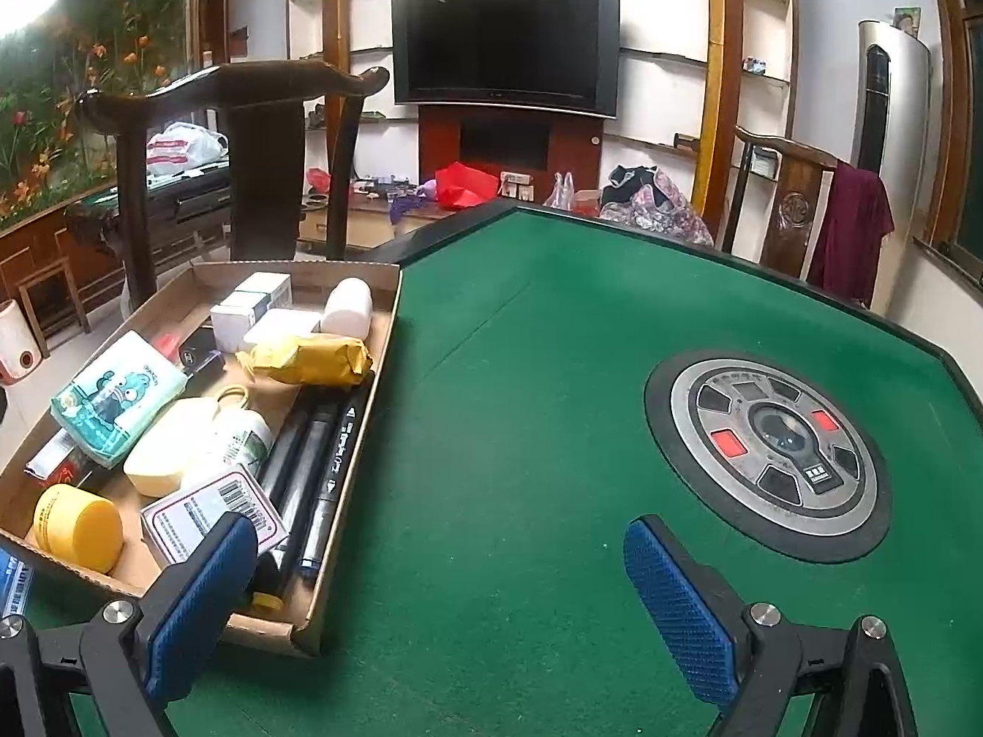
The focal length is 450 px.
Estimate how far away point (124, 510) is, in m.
0.191
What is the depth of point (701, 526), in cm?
20.2
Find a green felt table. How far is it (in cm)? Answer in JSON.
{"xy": [521, 468], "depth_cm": 24.1}
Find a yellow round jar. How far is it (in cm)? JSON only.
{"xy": [78, 526], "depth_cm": 14.2}
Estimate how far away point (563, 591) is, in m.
0.179
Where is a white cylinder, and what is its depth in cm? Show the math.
Pixel: (349, 307)
Endpoints: (327, 302), (373, 314)
Span in the image = sqrt((373 - 327)^2 + (314 - 302)^2) = 48 px
True span: about 3.4 cm
Depth = focal length * true span / span in the image = 450 * 3.4 / 48 = 31.9 cm
